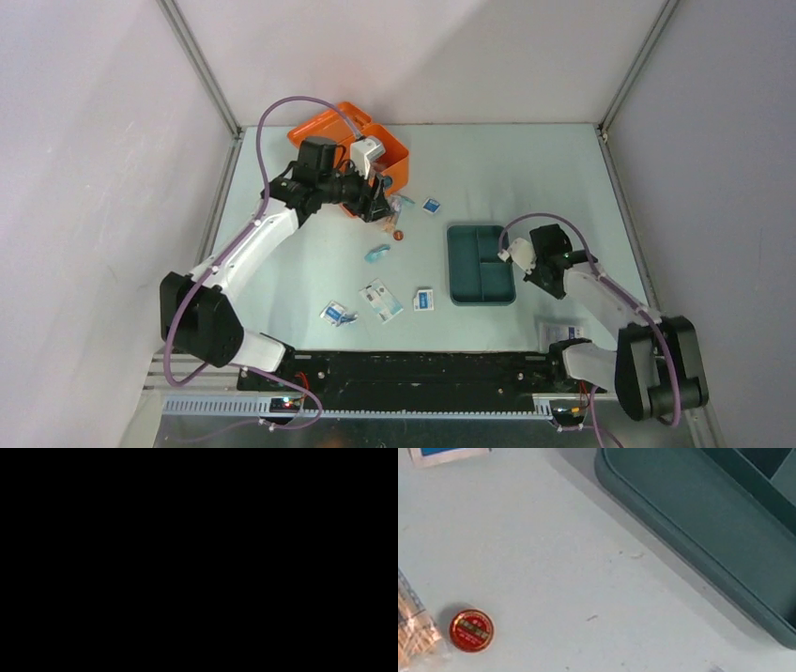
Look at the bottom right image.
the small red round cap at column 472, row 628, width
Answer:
2.7 cm
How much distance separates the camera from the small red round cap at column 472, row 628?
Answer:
33.5 cm
